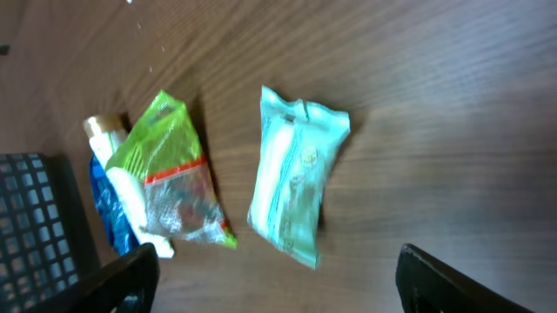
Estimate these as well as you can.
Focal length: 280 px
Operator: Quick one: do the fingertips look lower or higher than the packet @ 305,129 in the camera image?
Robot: In the camera image, the fingertips appear lower than the packet @ 305,129.
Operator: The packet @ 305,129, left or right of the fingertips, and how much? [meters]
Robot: Probably 0.019 meters to the right.
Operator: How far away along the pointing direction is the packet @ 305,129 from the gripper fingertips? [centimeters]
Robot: 10.8 centimeters ahead.
